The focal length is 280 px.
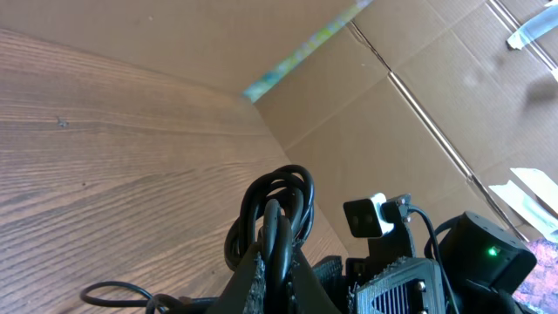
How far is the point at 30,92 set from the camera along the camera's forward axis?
1.188ft

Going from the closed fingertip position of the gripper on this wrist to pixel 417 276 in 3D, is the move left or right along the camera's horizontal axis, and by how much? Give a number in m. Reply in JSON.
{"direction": "right", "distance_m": 0.107}

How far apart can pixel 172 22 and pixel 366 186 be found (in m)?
0.694

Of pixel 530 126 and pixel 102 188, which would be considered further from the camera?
pixel 530 126

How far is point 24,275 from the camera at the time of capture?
258 mm

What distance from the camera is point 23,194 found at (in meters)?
0.293

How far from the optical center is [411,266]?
0.717ft

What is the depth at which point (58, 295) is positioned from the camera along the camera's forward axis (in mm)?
269

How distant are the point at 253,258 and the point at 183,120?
1.879ft

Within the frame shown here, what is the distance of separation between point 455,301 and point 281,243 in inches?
11.48

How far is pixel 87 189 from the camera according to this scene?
350mm

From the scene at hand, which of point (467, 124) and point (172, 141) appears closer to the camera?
point (172, 141)

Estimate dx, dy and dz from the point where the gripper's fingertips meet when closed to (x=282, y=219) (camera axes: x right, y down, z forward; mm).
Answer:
(2, -12, 2)

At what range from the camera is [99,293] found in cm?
29.7

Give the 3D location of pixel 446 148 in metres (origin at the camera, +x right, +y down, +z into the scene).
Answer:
(0.478, -0.025, 0.806)

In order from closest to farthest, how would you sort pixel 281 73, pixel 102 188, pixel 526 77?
pixel 102 188
pixel 526 77
pixel 281 73

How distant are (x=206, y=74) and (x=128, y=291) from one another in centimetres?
57.7

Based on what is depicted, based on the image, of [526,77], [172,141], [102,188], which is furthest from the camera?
[526,77]

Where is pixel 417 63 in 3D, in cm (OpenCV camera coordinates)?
(40.2, -27.6, 82.6)

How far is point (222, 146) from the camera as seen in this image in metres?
0.677

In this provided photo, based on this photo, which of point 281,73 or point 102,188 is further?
point 281,73

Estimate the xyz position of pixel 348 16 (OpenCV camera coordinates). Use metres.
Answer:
(0.216, -0.447, 0.892)

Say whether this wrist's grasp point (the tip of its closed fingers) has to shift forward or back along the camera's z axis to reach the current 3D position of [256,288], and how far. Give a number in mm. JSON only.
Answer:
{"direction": "back", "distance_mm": 25}

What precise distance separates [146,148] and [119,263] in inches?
7.94

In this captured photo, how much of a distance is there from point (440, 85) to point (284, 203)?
84.4 cm

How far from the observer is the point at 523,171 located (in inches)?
29.00

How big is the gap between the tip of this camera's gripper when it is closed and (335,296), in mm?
219
